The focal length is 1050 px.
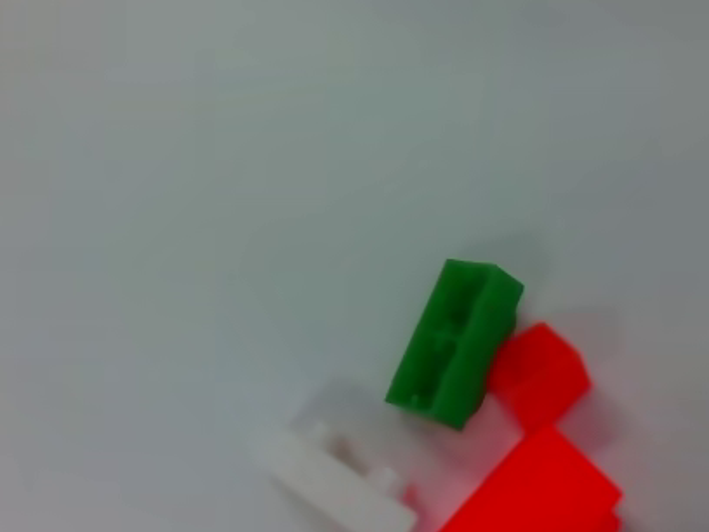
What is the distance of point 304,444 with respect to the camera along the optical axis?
0.204 metres

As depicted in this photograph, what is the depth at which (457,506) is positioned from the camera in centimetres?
21.1

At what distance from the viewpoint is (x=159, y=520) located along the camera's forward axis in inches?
8.28

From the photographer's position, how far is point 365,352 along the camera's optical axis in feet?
0.711

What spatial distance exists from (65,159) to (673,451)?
13.9 centimetres

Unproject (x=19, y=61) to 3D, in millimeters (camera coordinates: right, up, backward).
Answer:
(-73, 44, -228)

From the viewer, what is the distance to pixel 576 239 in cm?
22.1

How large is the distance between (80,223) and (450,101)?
0.083m

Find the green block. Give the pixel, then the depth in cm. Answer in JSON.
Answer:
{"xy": [452, 339], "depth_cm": 20.5}

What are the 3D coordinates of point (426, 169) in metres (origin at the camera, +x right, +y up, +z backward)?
(0.015, 0.021, -0.224)

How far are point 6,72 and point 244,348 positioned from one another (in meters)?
0.080

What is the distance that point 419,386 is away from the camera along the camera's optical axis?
208 mm

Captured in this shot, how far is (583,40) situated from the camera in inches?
9.03

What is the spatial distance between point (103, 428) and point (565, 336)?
0.315ft

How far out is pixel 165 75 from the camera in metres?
0.228
